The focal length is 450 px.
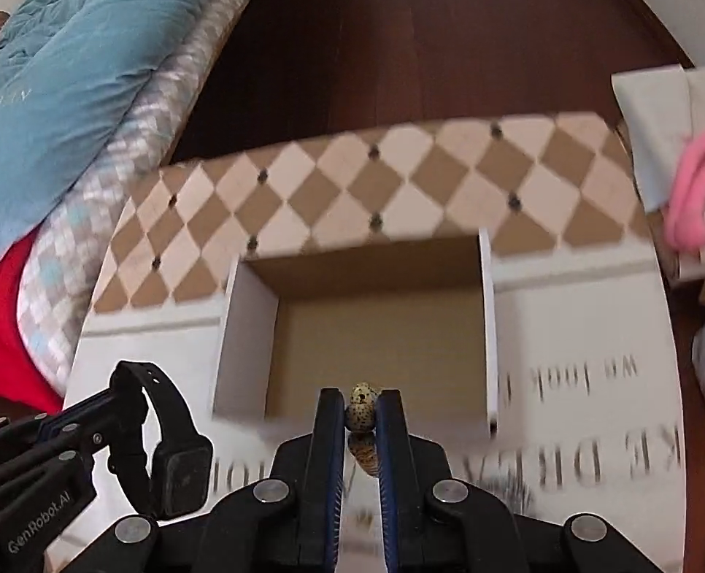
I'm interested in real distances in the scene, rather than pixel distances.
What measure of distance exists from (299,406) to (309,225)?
168 mm

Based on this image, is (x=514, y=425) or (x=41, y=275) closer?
(x=514, y=425)

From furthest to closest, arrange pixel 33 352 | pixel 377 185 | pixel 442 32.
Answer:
pixel 442 32
pixel 33 352
pixel 377 185

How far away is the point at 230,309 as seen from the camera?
31.1 cm

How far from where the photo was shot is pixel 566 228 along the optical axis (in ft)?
1.101

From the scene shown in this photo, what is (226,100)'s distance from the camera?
1361mm

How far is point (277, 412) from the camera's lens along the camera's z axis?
1.109 ft

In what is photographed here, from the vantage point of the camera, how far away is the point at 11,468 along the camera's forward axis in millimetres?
110

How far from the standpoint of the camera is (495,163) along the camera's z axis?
1.258 feet

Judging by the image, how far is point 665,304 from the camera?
0.283 m

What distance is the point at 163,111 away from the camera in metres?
0.638

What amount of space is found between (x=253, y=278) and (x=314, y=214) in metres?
0.104

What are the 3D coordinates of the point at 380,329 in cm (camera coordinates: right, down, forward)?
(2.1, 3.3, 34.4)

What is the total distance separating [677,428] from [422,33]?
1334mm

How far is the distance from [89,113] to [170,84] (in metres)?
0.182

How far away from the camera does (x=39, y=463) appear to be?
12.1 centimetres

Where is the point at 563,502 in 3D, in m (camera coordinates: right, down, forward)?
(0.138, 0.143, 0.249)

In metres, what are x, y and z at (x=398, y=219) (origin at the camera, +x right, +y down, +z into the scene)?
(0.040, -0.058, 0.387)

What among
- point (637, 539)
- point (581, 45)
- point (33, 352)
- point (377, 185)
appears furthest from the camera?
point (581, 45)

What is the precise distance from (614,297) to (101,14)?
2.605 ft

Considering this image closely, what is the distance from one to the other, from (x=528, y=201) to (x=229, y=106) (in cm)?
122.8

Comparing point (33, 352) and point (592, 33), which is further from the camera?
point (592, 33)

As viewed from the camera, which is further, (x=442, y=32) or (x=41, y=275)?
(x=442, y=32)
